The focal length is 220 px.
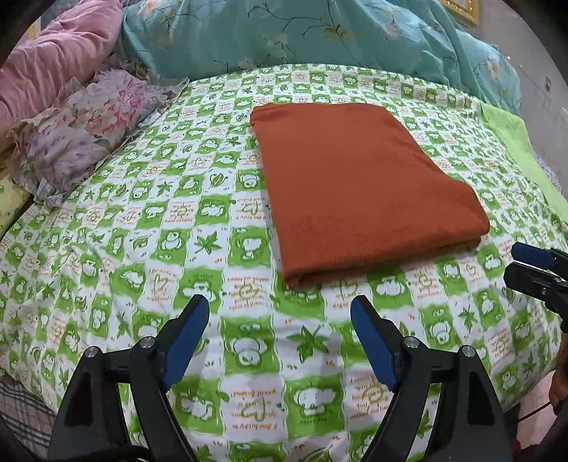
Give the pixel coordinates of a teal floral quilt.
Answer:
(319, 32)

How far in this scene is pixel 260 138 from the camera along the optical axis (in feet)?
0.857

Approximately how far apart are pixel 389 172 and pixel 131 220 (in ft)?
0.993

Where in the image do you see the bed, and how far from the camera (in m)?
[149,227], 0.214 m

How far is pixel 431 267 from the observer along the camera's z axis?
0.178 metres

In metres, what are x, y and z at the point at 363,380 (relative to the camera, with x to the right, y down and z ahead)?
(0.057, 0.096, 0.119)

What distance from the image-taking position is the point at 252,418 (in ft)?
0.355

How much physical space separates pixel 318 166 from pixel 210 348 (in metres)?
0.194

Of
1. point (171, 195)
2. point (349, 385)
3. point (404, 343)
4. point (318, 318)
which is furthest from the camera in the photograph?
point (171, 195)

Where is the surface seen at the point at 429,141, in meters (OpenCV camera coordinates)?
(0.298, -0.193, 0.331)

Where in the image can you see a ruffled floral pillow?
[82, 135]

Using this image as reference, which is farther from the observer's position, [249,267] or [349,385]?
[249,267]

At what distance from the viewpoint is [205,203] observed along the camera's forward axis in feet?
0.764

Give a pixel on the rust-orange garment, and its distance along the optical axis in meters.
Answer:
[355, 185], 0.198 meters

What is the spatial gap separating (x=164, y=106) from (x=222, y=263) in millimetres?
452

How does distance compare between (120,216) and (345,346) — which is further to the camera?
(120,216)

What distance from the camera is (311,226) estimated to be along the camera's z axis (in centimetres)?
17.7

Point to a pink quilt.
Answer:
(46,67)

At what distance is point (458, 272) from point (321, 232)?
0.160 m

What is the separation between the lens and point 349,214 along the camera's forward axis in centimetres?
18.0

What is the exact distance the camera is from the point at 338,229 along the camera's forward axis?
0.570 feet

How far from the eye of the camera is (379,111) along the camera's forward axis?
11.52 inches
